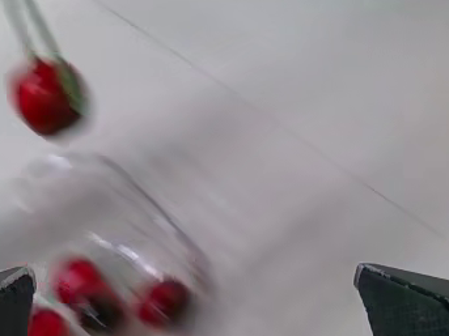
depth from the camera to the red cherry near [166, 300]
Depth: 28.7 centimetres.
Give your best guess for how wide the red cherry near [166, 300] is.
About 2.6 centimetres across.
